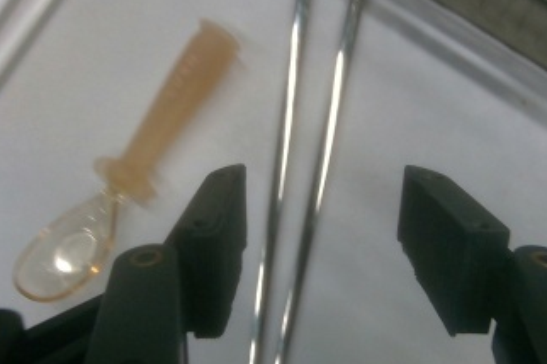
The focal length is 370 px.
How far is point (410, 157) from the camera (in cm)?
16.3
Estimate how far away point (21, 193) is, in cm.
15.9
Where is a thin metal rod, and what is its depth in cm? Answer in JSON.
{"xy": [354, 11], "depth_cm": 17.4}
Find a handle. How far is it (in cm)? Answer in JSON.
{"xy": [209, 53], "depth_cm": 15.2}
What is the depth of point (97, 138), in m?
0.164
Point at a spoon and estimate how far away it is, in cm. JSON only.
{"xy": [58, 262], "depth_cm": 15.4}
